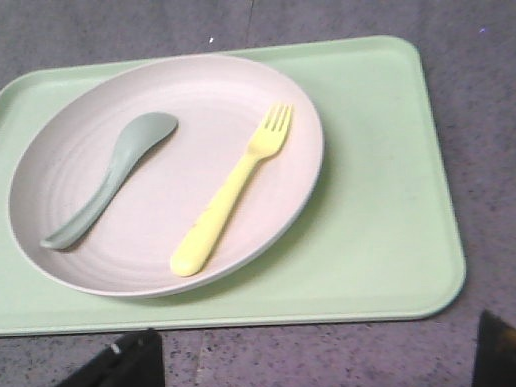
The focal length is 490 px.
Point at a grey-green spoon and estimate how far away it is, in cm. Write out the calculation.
Position in the image: (147, 129)
Edge pixels: (47, 247), (162, 113)
Span in pixels = sqrt((162 - 47)^2 + (247 - 113)^2) = 177 px
Actual span: about 13.9 cm
Depth = focal length * actual span / span in pixels = 490 * 13.9 / 177 = 38.5 cm
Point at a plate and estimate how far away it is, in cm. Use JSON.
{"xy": [219, 95], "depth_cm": 41.8}
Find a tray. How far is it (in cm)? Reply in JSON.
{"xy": [372, 249], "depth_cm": 31.6}
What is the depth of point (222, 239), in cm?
33.6
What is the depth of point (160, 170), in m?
0.382
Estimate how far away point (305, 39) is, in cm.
46.3
